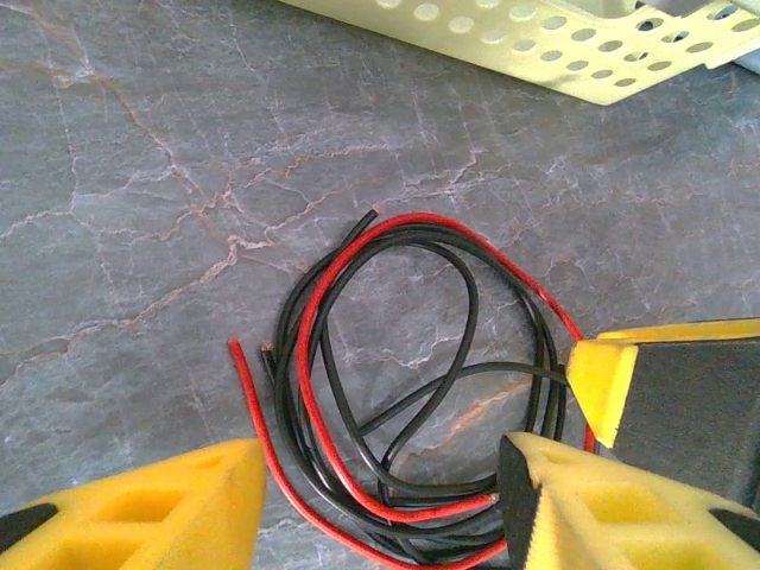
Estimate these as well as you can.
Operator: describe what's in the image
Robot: Yellow gripper fingers are over coiled black and red wires on a gray, veined stone-look surface, with a black and yellow object at the right and part of a pale perforated plastic basket at the top.
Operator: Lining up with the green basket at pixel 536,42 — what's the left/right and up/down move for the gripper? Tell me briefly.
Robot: About 58 millimeters to the right and 79 millimeters up.
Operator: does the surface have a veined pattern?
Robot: Yes, it's gray with lighter and rusty veins.
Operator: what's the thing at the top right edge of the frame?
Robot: It's a pale yellow-green plastic basket with holes in it.
